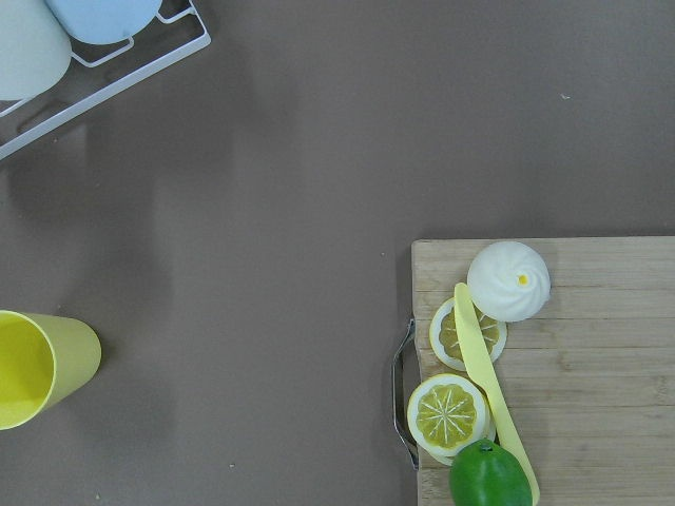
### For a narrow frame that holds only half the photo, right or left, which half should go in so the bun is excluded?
Left.

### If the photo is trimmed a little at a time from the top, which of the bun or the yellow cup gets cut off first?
The bun.

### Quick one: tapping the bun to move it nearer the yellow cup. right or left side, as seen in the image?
Right.

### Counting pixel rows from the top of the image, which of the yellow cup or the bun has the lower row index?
The bun.

